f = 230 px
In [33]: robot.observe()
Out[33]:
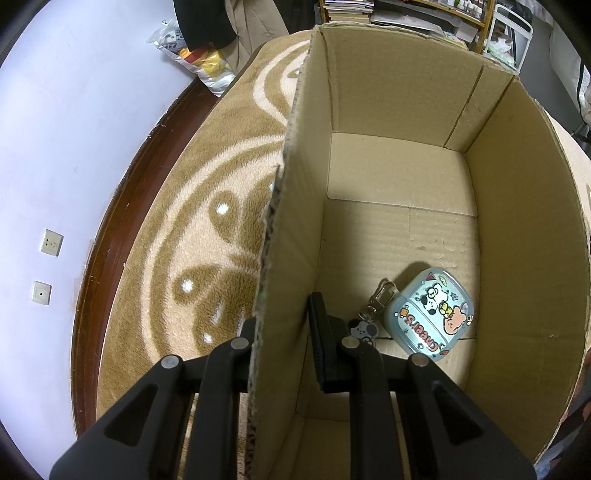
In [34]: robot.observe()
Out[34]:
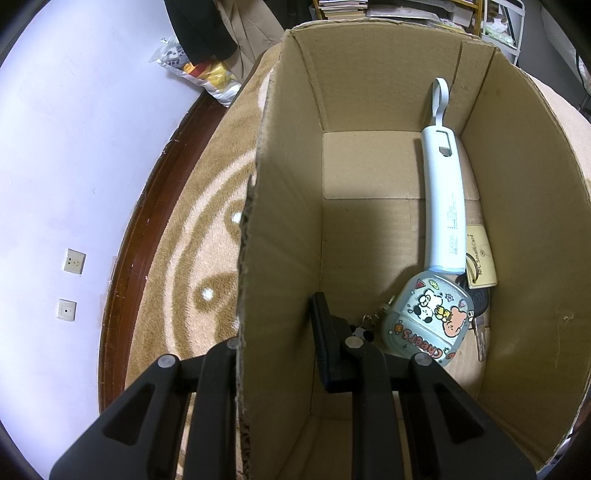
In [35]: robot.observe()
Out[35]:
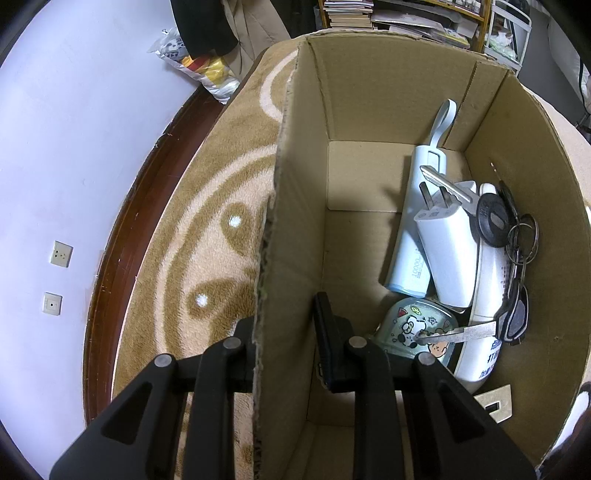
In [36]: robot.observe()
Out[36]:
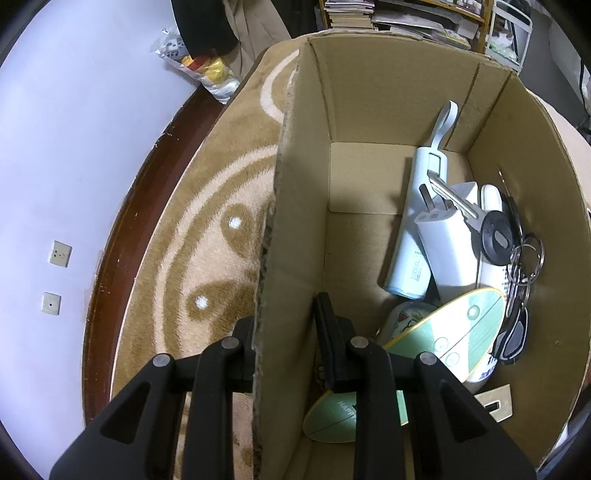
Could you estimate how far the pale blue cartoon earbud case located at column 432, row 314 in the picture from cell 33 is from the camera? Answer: 109 millimetres
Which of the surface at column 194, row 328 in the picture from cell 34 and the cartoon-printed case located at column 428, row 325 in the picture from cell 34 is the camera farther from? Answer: the surface at column 194, row 328 in the picture from cell 34
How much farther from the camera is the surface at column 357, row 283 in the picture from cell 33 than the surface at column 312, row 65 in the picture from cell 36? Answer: 49 millimetres
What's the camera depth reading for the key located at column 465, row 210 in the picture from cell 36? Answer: 89 millimetres
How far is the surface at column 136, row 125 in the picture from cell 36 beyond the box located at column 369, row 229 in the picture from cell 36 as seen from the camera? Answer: 512 millimetres
